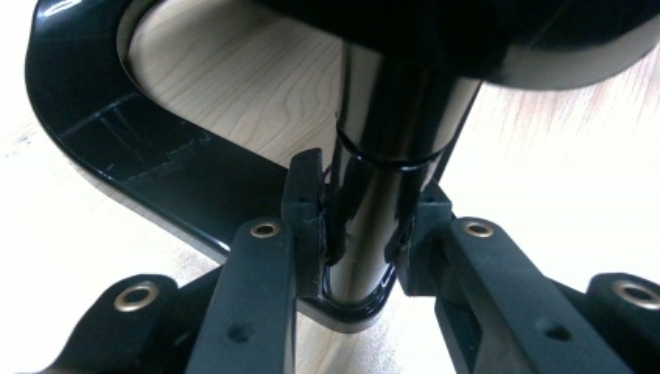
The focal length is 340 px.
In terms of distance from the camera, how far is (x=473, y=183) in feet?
0.462

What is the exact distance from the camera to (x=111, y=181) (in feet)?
0.361

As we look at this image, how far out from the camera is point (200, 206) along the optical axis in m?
0.109

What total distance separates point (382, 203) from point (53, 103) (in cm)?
14.5

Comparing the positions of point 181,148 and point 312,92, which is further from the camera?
point 312,92

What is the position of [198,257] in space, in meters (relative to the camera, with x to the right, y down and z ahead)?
(-0.040, 0.021, 0.103)

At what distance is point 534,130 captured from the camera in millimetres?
160

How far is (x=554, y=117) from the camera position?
16.6cm

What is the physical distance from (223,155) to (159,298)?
0.072 m

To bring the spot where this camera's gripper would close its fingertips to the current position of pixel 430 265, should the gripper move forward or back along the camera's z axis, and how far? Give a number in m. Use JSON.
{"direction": "back", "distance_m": 0.028}

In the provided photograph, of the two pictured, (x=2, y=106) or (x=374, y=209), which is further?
(x=2, y=106)

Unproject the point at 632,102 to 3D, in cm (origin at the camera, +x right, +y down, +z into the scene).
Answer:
(15.8, -4.5, 17.6)

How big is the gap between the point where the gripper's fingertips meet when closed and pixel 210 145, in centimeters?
6.0

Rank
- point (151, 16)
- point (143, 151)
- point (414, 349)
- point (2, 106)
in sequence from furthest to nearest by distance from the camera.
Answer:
point (151, 16), point (2, 106), point (143, 151), point (414, 349)

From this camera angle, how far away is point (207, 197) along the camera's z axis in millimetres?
112

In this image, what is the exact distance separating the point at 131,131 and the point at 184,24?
0.096 m

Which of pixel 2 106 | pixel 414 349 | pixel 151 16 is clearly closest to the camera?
pixel 414 349

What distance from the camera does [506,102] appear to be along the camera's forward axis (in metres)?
0.171

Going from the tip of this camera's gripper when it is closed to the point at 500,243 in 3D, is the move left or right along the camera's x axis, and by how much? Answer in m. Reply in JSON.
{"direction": "right", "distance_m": 0.027}

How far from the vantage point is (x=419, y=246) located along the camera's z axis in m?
0.083

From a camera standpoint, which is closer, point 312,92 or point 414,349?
point 414,349

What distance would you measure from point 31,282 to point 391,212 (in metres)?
0.119

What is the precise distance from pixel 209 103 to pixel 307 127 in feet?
0.160

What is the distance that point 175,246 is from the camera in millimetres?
104

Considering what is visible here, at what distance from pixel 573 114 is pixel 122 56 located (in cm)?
22.8

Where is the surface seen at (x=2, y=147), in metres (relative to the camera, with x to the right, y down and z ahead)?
(-0.136, -0.017, 0.139)

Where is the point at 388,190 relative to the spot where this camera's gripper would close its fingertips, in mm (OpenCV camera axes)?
(2, -1, -45)
